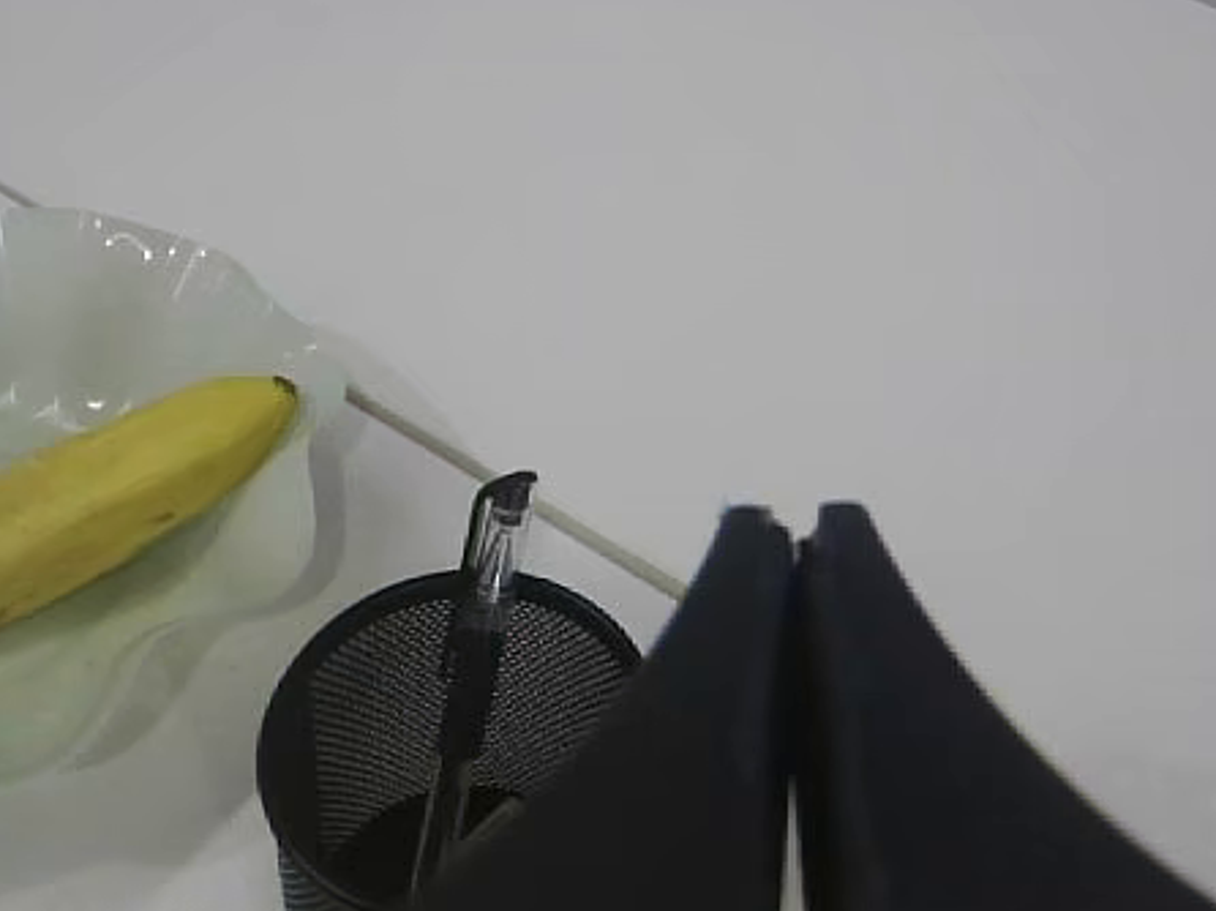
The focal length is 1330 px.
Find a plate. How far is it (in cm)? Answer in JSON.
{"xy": [91, 276], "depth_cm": 46.0}
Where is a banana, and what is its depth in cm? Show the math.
Location: (74, 503)
Endpoints: (70, 437), (127, 564)
Apparent size = sqrt((127 - 70)**2 + (564 - 437)**2) = 139 px
Real size ~ 4.1 cm
Depth = focal length * real size / apparent size = 1330 * 4.1 / 139 = 39.2 cm
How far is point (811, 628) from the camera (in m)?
0.095
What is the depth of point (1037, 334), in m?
0.584
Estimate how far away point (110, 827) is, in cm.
36.1
